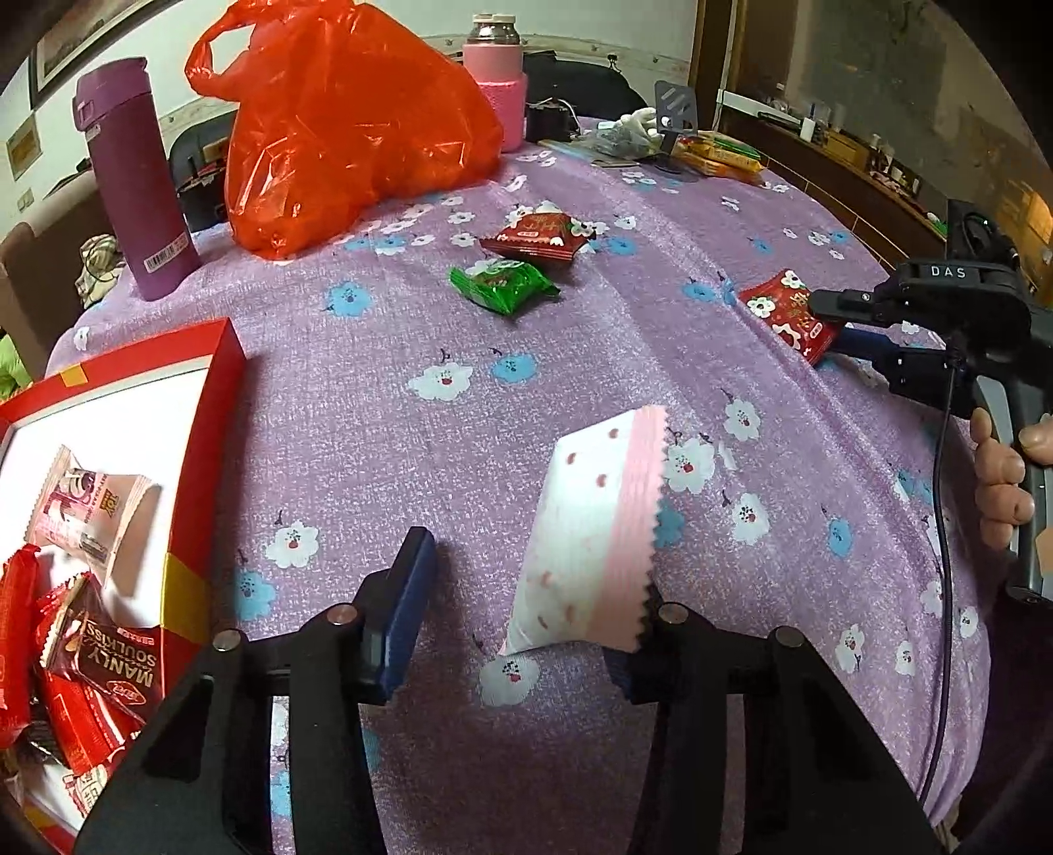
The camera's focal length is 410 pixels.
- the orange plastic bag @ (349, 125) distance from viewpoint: 22.3 centimetres
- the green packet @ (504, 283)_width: 4.8 centimetres
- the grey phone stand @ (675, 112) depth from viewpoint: 34.7 centimetres
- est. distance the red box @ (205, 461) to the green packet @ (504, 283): 16.0 centimetres
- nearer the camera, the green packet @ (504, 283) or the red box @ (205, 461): the red box
